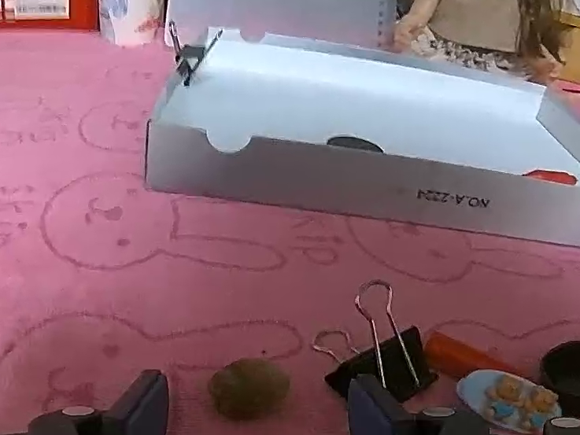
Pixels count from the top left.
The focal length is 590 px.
**Which side of the blue bear charm, left or right in the camera view, faces away from the brown walnut?**
right

**Suppose a detector swapped the horizontal pixel positions of the blue bear charm and the brown walnut, with x growing rightward. Would the x-value it gives the blue bear charm be too small or too large?**
too small

**Suppose the image is mirrored across its vertical midline. Is the white shallow box at (423, 201) then left or right of centre?**
left

